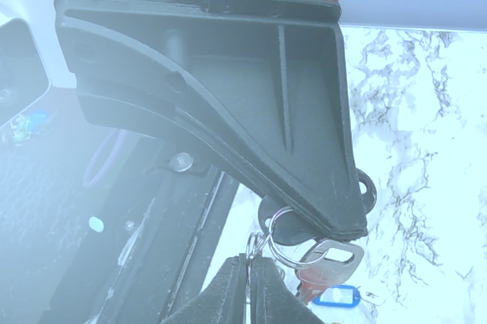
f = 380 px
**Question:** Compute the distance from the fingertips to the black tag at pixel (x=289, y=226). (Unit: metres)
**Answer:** 0.025 meters

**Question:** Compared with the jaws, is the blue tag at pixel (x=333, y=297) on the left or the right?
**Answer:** right

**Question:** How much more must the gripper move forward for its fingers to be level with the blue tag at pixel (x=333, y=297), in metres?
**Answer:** 0.096 meters

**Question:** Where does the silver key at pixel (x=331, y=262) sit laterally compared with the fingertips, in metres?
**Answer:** 0.030 meters right

